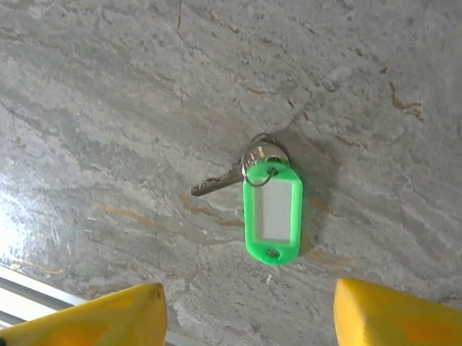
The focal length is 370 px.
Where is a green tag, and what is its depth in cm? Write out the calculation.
Position in the image: (273, 204)
Opposite edges: (244, 213), (300, 213)
Size in pixels = 300 - 244 = 56 px
Physical size ≈ 2.1 cm
Depth = focal length × physical size / size in pixels = 370 × 2.1 / 56 = 13.9 cm
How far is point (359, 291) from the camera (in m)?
0.082
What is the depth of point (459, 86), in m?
0.110
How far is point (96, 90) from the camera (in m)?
0.136
